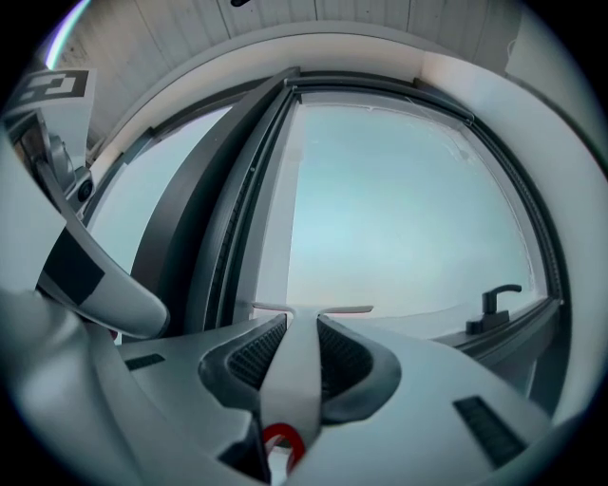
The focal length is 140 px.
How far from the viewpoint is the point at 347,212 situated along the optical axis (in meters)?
0.24

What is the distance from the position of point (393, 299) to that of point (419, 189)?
238mm

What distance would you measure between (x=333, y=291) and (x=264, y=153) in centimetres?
25.8

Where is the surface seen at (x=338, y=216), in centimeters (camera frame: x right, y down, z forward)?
(6.0, -4.9, 23.6)

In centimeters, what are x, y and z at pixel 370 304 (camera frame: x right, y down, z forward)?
(9.1, 7.8, 17.6)

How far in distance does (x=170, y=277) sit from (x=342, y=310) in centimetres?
19.4

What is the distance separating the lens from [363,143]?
0.31 metres

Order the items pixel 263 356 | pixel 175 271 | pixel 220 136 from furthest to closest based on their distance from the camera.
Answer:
1. pixel 220 136
2. pixel 175 271
3. pixel 263 356

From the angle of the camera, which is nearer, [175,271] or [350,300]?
[175,271]

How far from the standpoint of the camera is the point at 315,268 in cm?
20.7

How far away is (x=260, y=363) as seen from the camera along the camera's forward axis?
0.07m

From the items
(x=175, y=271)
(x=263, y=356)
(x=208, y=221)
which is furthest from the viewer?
(x=208, y=221)

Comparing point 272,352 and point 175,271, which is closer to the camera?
point 272,352

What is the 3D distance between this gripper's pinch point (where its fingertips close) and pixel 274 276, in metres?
0.11

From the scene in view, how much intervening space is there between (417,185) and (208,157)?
15.29 inches

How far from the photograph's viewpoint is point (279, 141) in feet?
0.91

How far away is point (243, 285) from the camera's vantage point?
0.538ft

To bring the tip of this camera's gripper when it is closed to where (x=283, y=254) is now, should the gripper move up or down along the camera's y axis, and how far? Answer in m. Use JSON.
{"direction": "up", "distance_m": 0.040}

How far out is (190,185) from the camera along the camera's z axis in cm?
14.3

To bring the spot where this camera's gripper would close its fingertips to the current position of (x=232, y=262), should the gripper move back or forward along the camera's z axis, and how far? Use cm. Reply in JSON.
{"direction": "forward", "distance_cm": 5.0}

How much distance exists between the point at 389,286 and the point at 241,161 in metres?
0.28

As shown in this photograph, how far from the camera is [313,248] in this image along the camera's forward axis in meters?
0.22

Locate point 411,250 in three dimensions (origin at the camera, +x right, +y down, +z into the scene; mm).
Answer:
(176, 6, 201)

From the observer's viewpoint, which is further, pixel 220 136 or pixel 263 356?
pixel 220 136

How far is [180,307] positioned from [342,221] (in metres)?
0.25

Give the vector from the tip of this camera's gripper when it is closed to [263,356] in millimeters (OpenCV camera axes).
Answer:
(-16, 12, -35)

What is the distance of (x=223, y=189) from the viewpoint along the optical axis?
17.1 cm
